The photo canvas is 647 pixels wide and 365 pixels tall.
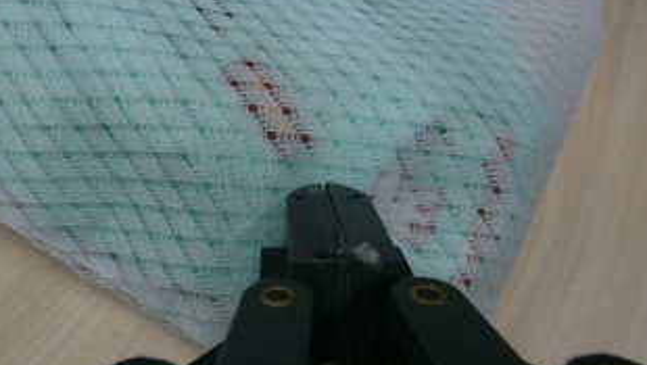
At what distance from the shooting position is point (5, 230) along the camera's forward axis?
0.367 ft

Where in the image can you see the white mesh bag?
(161, 76)

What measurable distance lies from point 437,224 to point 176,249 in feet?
0.233

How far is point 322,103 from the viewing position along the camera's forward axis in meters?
0.133

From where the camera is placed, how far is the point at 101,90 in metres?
0.120

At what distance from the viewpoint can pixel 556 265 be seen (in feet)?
0.413

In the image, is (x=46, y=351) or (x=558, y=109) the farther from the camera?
(x=558, y=109)

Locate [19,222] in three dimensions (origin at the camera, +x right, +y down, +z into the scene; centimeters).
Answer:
(-8.1, 1.1, 11.3)

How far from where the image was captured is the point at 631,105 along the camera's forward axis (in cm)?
15.5

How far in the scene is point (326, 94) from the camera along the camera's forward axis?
135 mm

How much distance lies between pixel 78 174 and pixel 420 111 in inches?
3.89

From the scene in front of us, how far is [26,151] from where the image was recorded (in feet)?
0.382

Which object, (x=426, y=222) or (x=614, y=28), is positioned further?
(x=614, y=28)

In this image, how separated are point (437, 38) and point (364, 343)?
114 millimetres

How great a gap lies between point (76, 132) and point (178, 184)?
3.2 centimetres

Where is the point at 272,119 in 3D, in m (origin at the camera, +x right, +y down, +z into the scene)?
(-0.015, -0.018, 0.128)

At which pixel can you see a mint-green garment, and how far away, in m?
[76,96], 0.119 m

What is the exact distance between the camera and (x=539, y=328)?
0.386 feet

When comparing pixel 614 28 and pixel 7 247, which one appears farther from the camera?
pixel 614 28
